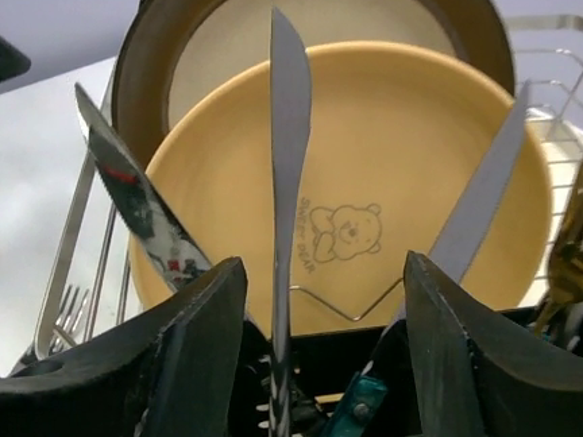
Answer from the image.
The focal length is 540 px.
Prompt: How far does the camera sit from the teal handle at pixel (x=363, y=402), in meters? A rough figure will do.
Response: about 0.20 meters

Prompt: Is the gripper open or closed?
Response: The gripper is open.

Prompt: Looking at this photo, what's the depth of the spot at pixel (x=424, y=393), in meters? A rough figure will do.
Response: about 0.12 meters

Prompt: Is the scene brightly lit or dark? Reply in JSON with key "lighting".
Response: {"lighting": "bright"}

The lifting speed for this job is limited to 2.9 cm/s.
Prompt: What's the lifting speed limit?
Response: The lifting speed limit is 2.9 cm/s.

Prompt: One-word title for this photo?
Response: Dishes

